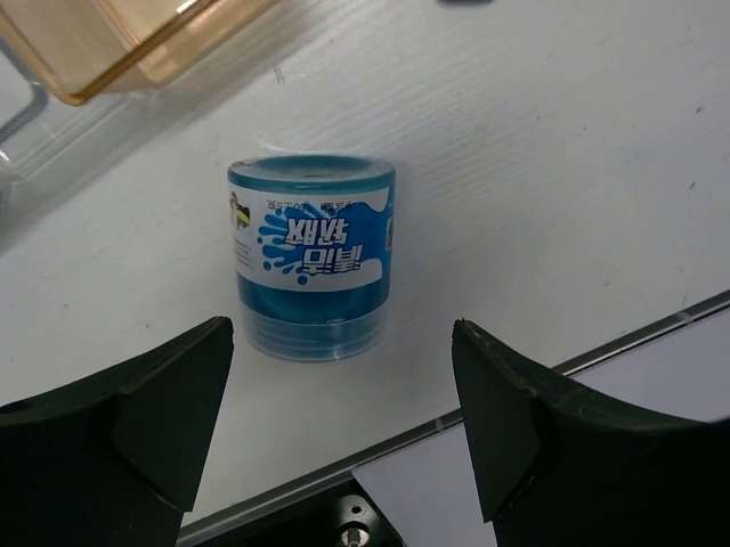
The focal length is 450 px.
Estimate how much forward motion is left before the fingertips come level with the small blue-white round tub at <310, 256>.
A. 43 mm
B. 22 mm
C. 155 mm
D. 81 mm
B
Left or right: which way must the jaws travel to line up with the small blue-white round tub at <310, 256>?
A. right
B. left
B
